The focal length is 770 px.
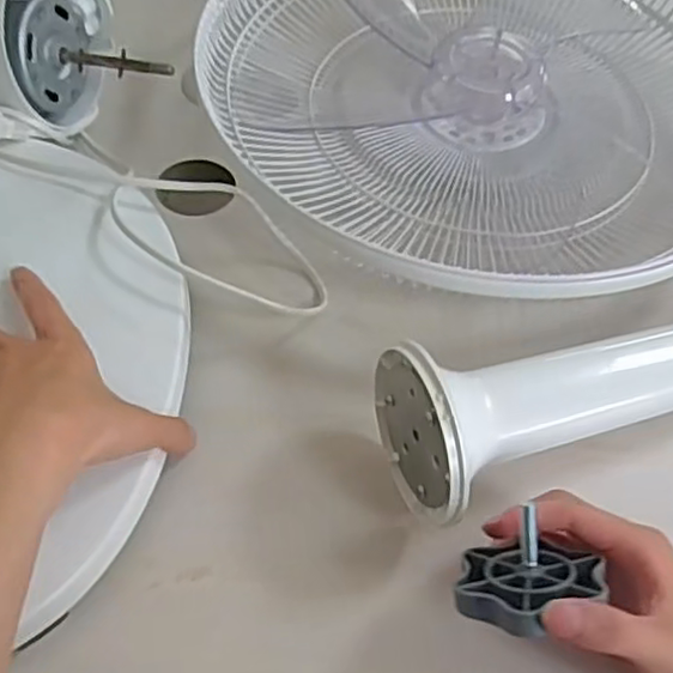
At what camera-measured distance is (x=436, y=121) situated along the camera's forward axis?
2.032ft

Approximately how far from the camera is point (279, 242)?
57.3cm

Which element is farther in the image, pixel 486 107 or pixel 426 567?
pixel 486 107

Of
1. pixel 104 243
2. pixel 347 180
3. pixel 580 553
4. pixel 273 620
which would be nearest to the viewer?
pixel 580 553

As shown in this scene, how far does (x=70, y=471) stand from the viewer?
1.162 feet

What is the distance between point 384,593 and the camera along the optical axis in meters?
0.43

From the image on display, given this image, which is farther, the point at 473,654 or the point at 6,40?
the point at 6,40

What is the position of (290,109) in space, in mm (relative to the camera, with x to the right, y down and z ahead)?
(-35, -174, 619)

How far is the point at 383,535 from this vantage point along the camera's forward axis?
0.45 meters

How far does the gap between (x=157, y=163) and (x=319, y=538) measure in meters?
0.33

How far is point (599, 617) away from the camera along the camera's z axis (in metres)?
0.33

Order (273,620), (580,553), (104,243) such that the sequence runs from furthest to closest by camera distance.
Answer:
(104,243), (273,620), (580,553)

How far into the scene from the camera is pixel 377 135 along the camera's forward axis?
0.61m

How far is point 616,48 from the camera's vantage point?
2.229 feet

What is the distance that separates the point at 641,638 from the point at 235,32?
1.717 feet

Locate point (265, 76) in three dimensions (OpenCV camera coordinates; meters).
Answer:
(-0.054, -0.200, 0.625)

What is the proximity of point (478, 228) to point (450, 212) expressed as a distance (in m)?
0.02

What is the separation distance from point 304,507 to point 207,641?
9.6 centimetres

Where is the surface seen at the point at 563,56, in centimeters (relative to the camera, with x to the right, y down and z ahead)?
(19.3, -23.5, 67.1)

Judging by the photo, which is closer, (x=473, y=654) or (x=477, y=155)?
(x=473, y=654)

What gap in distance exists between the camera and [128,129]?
2.085 feet

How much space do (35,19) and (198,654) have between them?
0.44m

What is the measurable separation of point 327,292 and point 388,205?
78 millimetres
